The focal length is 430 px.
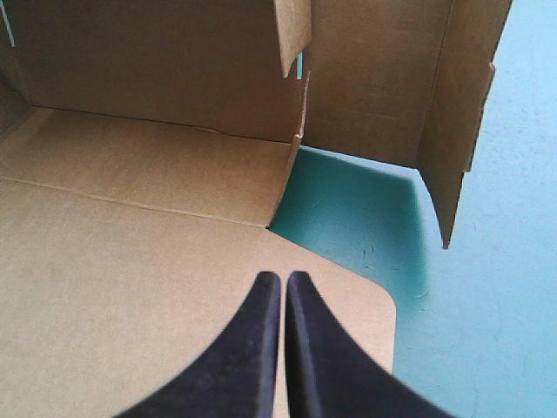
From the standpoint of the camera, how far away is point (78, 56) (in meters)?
0.350

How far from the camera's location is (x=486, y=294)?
0.277 meters

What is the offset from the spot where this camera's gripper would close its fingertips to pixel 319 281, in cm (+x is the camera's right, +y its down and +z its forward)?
(2.7, 2.9, 16.1)

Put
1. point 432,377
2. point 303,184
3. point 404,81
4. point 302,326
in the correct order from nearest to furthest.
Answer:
point 302,326 < point 432,377 < point 404,81 < point 303,184

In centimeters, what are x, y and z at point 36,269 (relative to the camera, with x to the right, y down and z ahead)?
(-16.3, 5.5, 29.3)

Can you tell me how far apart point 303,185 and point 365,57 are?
10.9 centimetres

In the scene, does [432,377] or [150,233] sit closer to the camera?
[432,377]

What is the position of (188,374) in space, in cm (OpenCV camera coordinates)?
(-1.5, 3.1, 7.1)

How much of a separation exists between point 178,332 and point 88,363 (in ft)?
0.172

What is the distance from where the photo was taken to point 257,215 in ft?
1.055

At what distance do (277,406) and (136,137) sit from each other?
0.256 m

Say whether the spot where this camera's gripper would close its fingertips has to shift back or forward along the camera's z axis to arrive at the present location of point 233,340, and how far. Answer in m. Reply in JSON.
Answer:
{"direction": "back", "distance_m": 0.040}

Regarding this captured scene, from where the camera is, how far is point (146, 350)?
0.254 m

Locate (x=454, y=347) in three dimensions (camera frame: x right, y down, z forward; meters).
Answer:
(0.104, 0.093, 0.254)

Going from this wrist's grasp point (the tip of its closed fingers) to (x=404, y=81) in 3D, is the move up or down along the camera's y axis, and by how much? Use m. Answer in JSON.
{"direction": "up", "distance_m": 0.105}

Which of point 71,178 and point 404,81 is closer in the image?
point 404,81

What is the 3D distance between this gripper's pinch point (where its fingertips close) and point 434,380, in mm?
165

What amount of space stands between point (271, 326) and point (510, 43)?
509 mm

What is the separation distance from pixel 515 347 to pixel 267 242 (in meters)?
0.164

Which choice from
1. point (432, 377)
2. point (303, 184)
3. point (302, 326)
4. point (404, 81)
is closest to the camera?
point (302, 326)

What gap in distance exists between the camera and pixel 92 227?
1.039 ft

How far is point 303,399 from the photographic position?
0.066 metres

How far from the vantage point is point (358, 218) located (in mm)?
321

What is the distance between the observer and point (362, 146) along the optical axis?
0.346 m

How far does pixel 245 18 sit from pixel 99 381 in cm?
23.6

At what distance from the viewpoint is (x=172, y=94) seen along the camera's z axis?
0.357 m

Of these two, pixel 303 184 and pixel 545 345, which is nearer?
pixel 545 345
